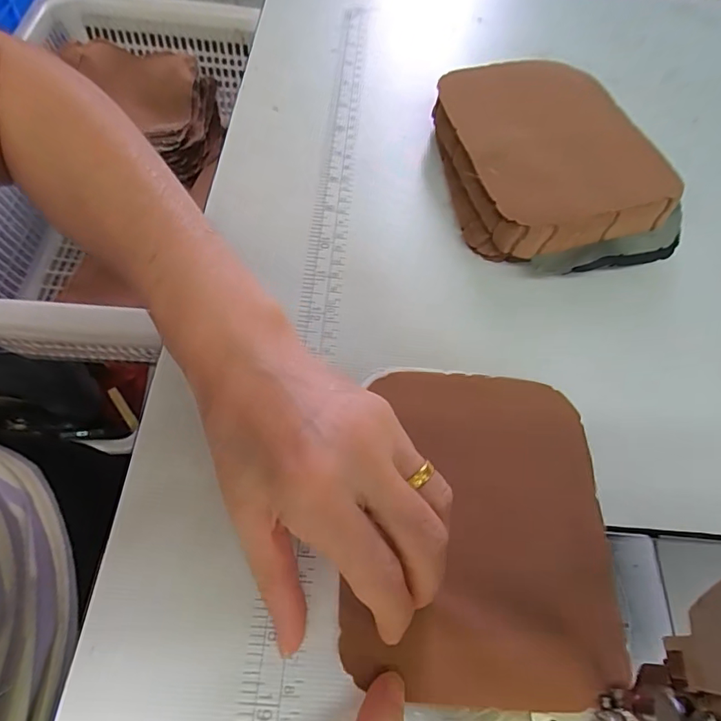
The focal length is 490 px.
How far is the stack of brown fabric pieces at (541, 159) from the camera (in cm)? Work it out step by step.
Edges: (446, 178), (682, 180)
Actual size ≈ 15.3 cm
Size in the image = √((682 − 446)² + (180 − 178)²) = 236 px
Distance from the camera = focal length × actual size ÷ size in the image = 490 × 15.3 ÷ 236 = 31.8 cm
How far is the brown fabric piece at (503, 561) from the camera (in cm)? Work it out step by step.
Edges: (484, 375), (484, 708)
Actual size ≈ 15.1 cm
Size in the image = 708 − 375 = 333 px
Distance from the camera = focal length × actual size ÷ size in the image = 490 × 15.1 ÷ 333 = 22.2 cm
